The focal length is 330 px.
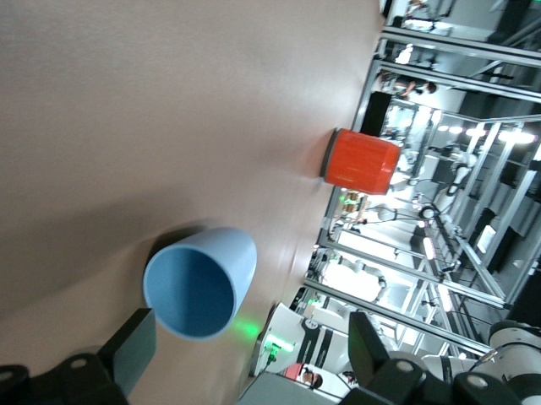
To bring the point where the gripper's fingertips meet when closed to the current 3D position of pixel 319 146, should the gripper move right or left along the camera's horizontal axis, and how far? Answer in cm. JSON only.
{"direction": "right", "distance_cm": 13.3}

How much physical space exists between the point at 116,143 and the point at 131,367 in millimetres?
124

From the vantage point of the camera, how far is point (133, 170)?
21.1 centimetres

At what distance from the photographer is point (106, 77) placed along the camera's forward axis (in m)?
0.170

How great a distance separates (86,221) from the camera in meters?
0.187

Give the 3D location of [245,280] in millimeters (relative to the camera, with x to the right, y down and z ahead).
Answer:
(-23, 63, 276)

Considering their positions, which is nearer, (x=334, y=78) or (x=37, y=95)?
(x=37, y=95)

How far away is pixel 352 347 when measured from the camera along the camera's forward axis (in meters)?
0.144

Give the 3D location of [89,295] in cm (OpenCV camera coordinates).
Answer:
(-11.8, 5.7, 20.8)

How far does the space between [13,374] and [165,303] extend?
0.176 metres

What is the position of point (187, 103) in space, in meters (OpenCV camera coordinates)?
(-0.064, -0.077, 0.245)

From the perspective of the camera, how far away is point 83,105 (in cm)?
16.2

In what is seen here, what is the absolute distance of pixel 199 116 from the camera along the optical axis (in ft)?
0.871

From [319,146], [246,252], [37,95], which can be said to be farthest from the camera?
[319,146]

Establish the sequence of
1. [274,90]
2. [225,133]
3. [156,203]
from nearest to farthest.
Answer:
1. [156,203]
2. [225,133]
3. [274,90]

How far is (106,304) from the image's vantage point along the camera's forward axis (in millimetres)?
227

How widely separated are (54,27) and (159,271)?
183 millimetres

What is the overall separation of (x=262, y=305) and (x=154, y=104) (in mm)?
653

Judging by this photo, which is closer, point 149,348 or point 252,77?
point 149,348

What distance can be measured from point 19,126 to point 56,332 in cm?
12.3

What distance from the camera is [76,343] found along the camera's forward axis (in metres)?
0.209

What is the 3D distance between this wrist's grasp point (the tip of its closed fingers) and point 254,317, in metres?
0.606

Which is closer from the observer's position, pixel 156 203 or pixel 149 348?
pixel 149 348

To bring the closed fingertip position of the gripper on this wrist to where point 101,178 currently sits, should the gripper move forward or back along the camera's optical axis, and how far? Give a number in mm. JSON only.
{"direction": "forward", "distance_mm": 24}

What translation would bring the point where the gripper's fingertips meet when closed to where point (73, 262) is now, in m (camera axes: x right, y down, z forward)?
(-0.104, -0.030, 0.022)

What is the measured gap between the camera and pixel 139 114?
20.1cm

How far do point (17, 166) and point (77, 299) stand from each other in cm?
9.5
